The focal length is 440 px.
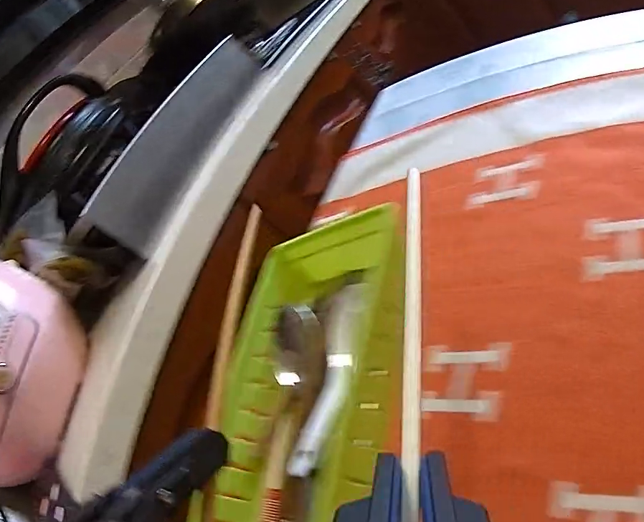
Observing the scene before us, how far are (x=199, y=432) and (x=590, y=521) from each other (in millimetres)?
172

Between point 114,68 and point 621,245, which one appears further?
point 114,68

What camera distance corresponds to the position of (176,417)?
38.5 cm

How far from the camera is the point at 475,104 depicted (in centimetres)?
37.2

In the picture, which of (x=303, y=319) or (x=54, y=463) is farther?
(x=54, y=463)

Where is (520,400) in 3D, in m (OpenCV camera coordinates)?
(0.094, 0.065, 0.187)

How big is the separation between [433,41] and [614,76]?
787 mm

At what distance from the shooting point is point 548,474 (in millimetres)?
155

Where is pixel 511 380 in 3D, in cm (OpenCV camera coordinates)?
(9.3, 5.8, 19.6)

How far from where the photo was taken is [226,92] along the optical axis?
557 millimetres

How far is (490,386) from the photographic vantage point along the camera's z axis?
0.203m

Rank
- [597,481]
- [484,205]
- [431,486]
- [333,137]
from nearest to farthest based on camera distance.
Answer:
[431,486] → [597,481] → [484,205] → [333,137]

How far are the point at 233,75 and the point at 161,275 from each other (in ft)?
1.066

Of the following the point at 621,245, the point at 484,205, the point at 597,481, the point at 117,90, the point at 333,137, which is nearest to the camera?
the point at 597,481

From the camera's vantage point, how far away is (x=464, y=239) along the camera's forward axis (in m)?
0.278

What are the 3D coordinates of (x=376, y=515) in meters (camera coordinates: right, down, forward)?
(0.010, 0.054, 0.081)

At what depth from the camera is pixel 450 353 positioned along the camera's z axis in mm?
233

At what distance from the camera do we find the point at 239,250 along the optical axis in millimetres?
480

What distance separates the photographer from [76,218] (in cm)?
52.1

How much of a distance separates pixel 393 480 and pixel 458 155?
0.295m

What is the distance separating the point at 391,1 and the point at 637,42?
0.698m

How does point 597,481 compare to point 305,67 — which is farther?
point 305,67

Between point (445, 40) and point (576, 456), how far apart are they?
1.110 m
